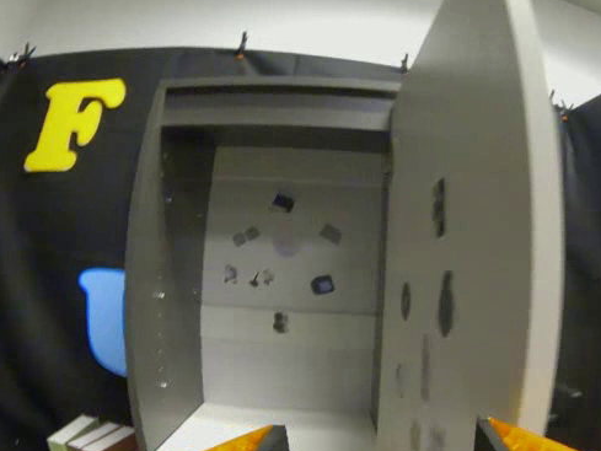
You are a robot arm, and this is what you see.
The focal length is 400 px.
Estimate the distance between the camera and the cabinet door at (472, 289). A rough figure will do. 21 cm
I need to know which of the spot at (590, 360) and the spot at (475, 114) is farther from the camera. the spot at (590, 360)
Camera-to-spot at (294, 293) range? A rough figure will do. 78 cm
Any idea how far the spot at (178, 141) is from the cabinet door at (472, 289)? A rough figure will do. 59 cm
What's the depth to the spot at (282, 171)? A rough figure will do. 84 cm
